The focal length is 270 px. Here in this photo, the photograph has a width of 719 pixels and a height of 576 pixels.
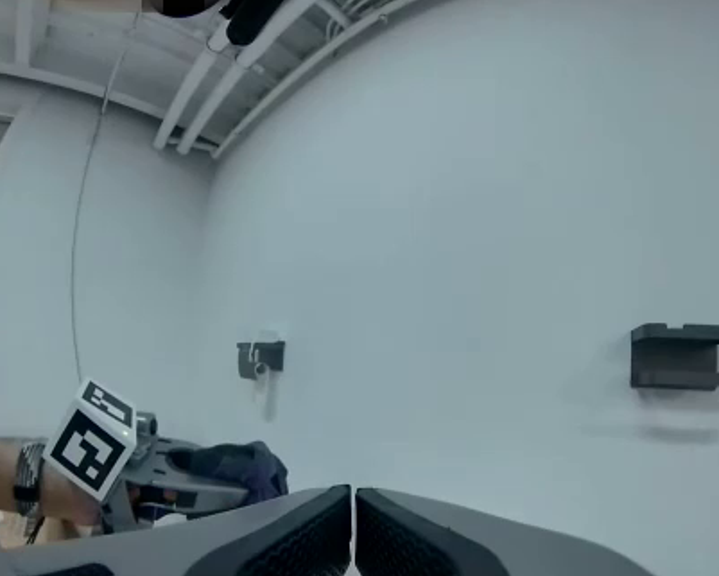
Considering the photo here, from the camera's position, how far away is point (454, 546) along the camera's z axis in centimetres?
4.6

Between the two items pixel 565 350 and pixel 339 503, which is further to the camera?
pixel 565 350

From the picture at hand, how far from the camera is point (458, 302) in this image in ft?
1.881

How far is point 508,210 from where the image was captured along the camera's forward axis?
0.556 m

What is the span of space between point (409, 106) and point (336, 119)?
354mm

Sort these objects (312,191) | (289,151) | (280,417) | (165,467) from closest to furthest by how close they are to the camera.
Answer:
1. (165,467)
2. (280,417)
3. (312,191)
4. (289,151)

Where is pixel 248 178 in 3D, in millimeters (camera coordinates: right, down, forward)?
(-604, -627, 1458)

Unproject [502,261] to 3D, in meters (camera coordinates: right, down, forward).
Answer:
(0.295, -0.065, 0.536)

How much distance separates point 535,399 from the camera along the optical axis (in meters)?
0.420

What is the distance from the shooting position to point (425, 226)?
26.55 inches

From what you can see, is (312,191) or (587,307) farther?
(312,191)

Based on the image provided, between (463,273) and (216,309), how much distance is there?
1.259m

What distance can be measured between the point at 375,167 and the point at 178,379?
1631 millimetres

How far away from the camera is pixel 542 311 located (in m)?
0.460

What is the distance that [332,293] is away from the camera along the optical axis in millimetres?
823

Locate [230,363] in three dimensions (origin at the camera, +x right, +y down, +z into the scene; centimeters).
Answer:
(-60.2, 32.9, 114.4)

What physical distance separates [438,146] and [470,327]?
0.499 metres

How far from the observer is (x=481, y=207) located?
0.597m

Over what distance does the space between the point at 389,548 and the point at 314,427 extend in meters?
0.774

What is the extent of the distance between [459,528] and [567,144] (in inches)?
28.78

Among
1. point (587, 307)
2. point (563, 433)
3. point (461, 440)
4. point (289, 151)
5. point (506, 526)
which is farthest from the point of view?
point (289, 151)

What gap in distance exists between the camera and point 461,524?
56 millimetres

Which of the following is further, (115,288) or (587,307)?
(115,288)
